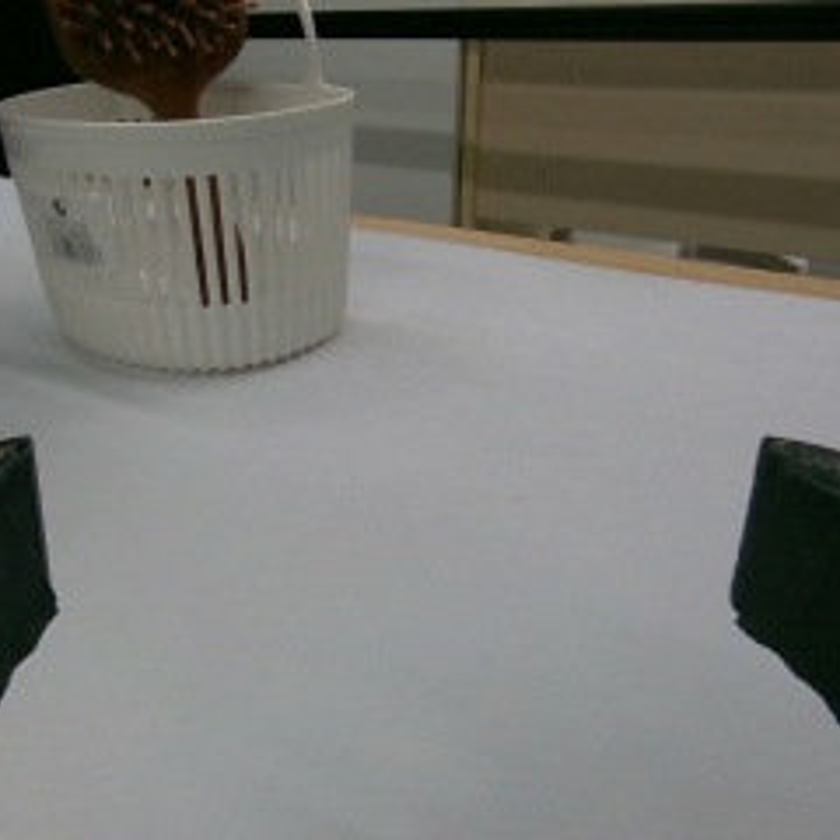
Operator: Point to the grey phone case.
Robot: not visible
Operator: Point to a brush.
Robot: column 152, row 43
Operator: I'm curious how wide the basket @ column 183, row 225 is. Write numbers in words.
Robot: one hundred thirty-six millimetres
